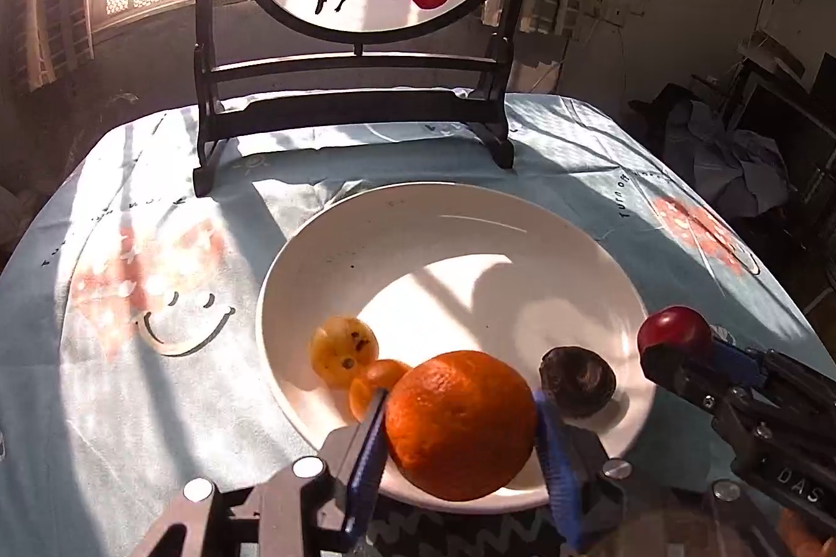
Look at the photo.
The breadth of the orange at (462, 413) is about 4.1 centimeters.
